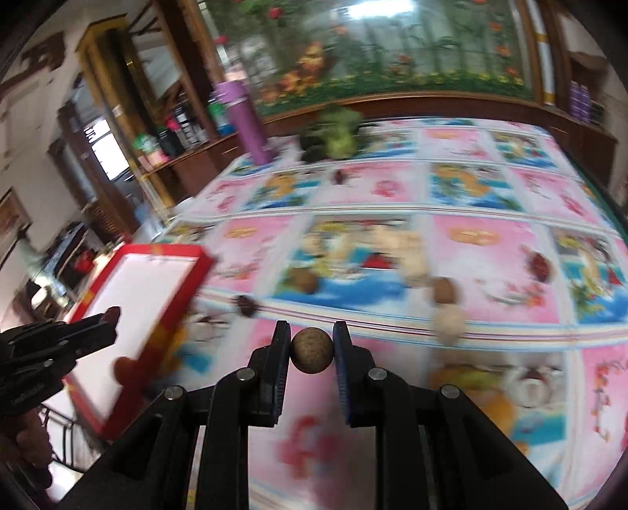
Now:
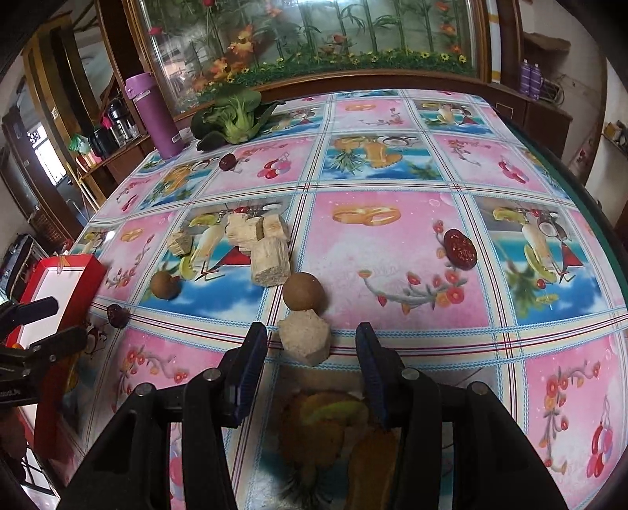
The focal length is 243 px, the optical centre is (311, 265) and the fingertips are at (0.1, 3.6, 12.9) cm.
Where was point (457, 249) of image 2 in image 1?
[539, 267]
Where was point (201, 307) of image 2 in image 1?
[347, 301]
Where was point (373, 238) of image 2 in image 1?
[482, 255]
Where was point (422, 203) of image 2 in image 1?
[511, 230]
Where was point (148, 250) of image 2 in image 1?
[272, 248]
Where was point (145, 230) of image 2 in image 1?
[259, 230]
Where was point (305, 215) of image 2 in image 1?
[428, 233]
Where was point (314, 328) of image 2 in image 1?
[460, 317]
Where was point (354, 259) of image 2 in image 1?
[471, 270]
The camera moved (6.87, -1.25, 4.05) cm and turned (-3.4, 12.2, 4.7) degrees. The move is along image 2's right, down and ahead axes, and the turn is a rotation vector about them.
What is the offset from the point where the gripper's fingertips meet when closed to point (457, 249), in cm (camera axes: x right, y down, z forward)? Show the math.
Same point in image 1: (539, 267)
Lens distortion: too large to triangulate
Estimated depth: about 13.4 cm
Right of the camera: about 9.3 cm
Down from the camera: about -1.0 cm
Offset = (right, down, depth) - fingertips = (9.3, -1.0, 13.4) - (0.1, 3.6, 12.9) = (9.2, -4.6, 0.5) cm
Would the fingertips close on that exact spot? no
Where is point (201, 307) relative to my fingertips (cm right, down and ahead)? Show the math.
Same point in image 1: (347, 301)
Lens distortion: too large to triangulate
Estimated depth: about 15.9 cm
Right of the camera: about -7.8 cm
Down from the camera: about 3.0 cm
Offset = (right, down, depth) - fingertips = (-7.8, 3.0, 15.9) - (0.1, 3.6, 12.9) = (-7.9, -0.6, 3.0) cm
Would the fingertips close on that exact spot? no
